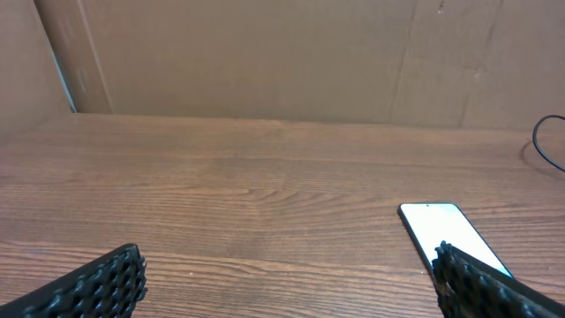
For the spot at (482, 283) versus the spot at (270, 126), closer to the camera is the spot at (482, 283).
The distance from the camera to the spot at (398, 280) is 11.0 inches.
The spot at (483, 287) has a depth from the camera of 3.0 inches.
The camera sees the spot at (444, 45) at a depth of 20.5 inches.
